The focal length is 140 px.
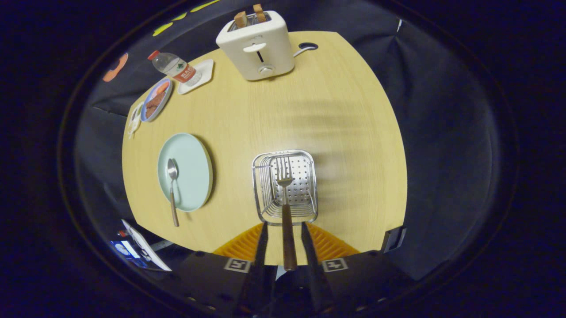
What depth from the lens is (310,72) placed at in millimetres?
272

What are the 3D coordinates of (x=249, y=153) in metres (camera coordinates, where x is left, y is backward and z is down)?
(0.074, -0.276, -0.018)

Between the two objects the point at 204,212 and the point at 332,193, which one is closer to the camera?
the point at 332,193

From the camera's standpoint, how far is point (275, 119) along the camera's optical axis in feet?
0.90

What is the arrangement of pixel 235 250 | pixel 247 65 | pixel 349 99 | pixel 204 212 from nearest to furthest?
pixel 235 250
pixel 247 65
pixel 349 99
pixel 204 212

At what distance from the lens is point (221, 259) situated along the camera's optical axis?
0.206 feet

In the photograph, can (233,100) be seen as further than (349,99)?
Yes

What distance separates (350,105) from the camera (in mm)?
263

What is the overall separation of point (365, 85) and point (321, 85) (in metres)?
0.12

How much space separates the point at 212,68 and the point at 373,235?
26.96 inches

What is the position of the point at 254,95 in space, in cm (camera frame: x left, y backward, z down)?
(7.2, -28.1, -17.0)

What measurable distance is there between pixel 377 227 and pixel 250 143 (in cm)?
35.4

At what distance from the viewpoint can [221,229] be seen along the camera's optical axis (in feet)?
0.91

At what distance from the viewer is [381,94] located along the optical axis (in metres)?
0.26

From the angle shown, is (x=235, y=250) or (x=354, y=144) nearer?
(x=235, y=250)

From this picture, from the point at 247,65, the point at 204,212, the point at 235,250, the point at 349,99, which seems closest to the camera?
the point at 235,250

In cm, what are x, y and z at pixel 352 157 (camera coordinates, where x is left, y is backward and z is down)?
(-12.9, -26.0, -1.1)

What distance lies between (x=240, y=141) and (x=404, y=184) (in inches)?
15.25

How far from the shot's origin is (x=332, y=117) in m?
0.27

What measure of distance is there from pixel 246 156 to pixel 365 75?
37.7 cm

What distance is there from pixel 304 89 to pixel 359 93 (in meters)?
0.13

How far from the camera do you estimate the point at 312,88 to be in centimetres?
27.1

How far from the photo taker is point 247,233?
11.3 cm
